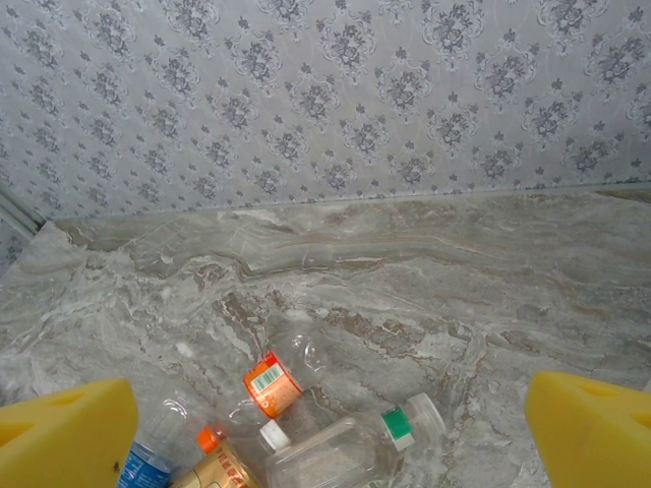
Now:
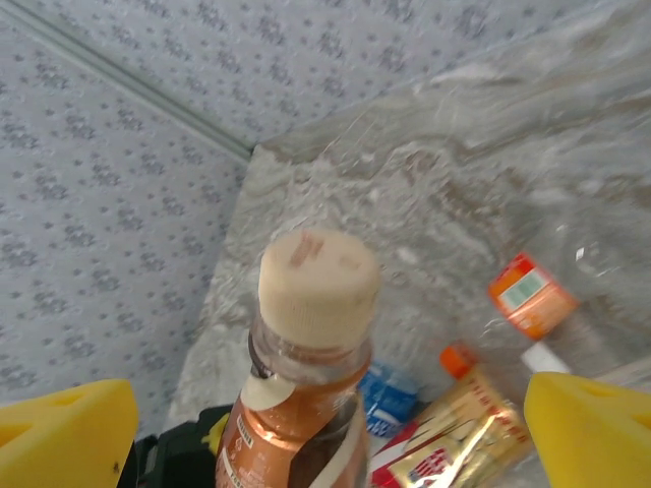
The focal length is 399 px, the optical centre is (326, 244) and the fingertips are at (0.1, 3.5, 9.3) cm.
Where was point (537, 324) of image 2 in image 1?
[273, 405]
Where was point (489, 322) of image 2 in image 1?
[240, 403]
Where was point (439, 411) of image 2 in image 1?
[188, 481]
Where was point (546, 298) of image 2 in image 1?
[281, 385]
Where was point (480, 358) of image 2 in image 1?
[228, 433]
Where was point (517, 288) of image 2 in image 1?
[263, 376]
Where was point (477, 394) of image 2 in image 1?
[222, 460]
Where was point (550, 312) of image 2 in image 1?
[283, 396]
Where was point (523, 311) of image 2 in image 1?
[264, 395]
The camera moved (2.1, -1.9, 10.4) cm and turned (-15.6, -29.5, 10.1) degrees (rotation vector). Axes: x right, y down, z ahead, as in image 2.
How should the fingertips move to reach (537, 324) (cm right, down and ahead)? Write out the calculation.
Match in image 1: (273, 405)
Lens distortion: small
Corrected for the turn = (273, 405) rotated by (15.6, 29.5, -10.1) degrees = (504, 283)
Parallax in y = 283 - 324 = -41 px
Pixels from centre = 283 - 244 = 39 px
Depth = (focal length * move down - pixels from centre * move ahead) / parallax = (399 * (-1.9) - 39 * 10.4) / (-41) = (-758.1 - 405.6) / (-41) = -1163.7 / (-41) = 28.4 cm
Right of the camera ~ 15.2 cm
Down from the camera ~ 5.8 cm
Offset = (right, down, depth) - fingertips = (15.2, 5.8, 28.4) - (0.1, 3.5, 9.3) = (15.1, 2.3, 19.1) cm
If I closed now, would that point be between the fingertips? no
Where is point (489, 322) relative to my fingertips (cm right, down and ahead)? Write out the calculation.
Match in image 1: (240, 403)
Lens distortion: small
Corrected for the turn = (240, 403) rotated by (15.6, 29.5, -10.1) degrees = (469, 283)
Parallax in y = 283 - 322 = -39 px
Pixels from centre = 283 - 244 = 39 px
Depth = (focal length * move down - pixels from centre * move ahead) / parallax = (399 * (-1.9) - 39 * 10.4) / (-39) = (-758.1 - 405.6) / (-39) = -1163.7 / (-39) = 29.8 cm
Right of the camera = (x - centre x) * depth / focal length = (489 - 326) * 29.8 / 399 = 12.2 cm
Down from the camera = (y - centre y) * depth / focal length = (322 - 244) * 29.8 / 399 = 5.8 cm
Offset = (right, down, depth) - fingertips = (12.2, 5.8, 29.8) - (0.1, 3.5, 9.3) = (12.1, 2.3, 20.5) cm
If I closed now, would that point be between the fingertips? no
